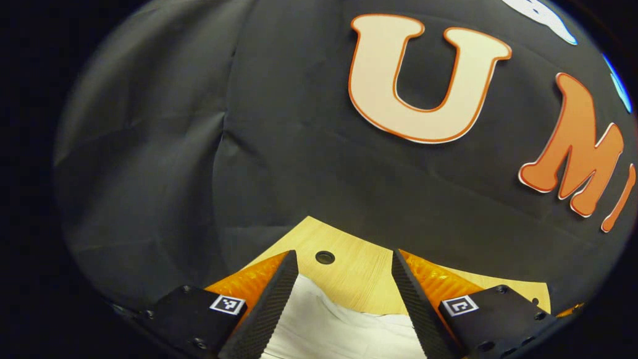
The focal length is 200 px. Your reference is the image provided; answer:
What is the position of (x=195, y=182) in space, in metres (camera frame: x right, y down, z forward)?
(-0.337, 0.011, 0.462)

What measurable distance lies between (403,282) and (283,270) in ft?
0.27

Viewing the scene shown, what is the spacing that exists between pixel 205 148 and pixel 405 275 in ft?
1.70

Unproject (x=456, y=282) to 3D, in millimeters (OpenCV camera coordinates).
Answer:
(78, 70, 80)

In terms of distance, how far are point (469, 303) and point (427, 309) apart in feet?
0.07

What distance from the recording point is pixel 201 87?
0.36 metres

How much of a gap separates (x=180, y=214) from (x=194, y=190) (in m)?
0.10

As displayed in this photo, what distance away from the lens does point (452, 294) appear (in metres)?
0.07

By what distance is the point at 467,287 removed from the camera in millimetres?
72

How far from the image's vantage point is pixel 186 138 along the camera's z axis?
405mm

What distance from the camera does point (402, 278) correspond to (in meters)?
0.11

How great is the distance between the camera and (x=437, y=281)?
86 millimetres

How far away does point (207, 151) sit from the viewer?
457 millimetres

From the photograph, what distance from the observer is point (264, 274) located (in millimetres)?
113

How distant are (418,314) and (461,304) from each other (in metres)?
0.03

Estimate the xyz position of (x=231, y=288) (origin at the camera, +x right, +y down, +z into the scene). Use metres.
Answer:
(-0.054, 0.072, 0.092)

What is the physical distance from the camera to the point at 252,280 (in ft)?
0.34
